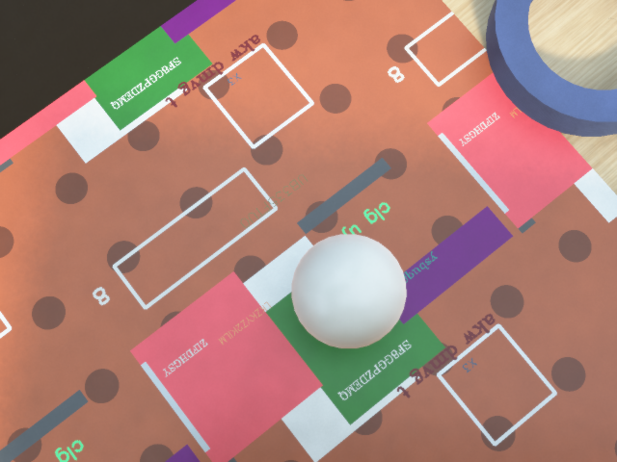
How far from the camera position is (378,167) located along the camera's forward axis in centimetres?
46.4

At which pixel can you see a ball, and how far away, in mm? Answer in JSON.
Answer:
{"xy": [348, 291], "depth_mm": 392}

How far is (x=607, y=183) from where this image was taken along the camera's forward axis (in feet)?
1.521

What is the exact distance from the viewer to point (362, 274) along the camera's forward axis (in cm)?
39.4

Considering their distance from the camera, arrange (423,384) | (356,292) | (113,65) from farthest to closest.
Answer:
(113,65)
(423,384)
(356,292)

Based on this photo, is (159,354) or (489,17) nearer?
(159,354)

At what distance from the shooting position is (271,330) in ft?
1.458

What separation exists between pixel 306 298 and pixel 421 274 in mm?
79

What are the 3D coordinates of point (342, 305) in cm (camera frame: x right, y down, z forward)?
(1.6, 3.5, 39.3)

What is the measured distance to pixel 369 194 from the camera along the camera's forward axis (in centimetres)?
46.0

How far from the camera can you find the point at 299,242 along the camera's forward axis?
0.455 metres

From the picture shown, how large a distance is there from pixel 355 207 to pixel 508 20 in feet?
0.426

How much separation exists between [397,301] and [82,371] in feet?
0.552

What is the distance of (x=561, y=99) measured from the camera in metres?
0.447

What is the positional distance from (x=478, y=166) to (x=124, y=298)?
0.667ft

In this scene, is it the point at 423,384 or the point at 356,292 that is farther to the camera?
the point at 423,384

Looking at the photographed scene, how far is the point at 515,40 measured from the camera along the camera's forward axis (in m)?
0.454

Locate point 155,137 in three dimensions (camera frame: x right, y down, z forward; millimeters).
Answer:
(-84, -52, 467)
